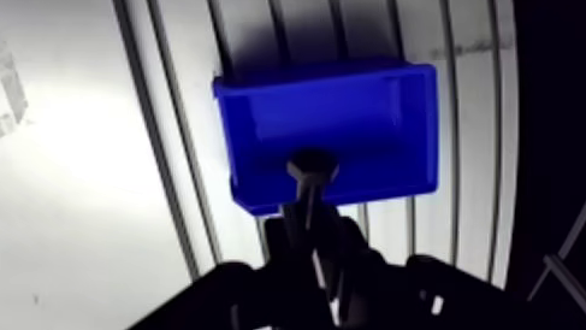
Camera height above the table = 38.4 centimeters.
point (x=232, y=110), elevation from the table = 2.1 centimeters.
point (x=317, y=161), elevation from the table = 23.0 centimeters.
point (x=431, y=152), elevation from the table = 6.5 centimeters.
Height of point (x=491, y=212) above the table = 0.0 centimeters.
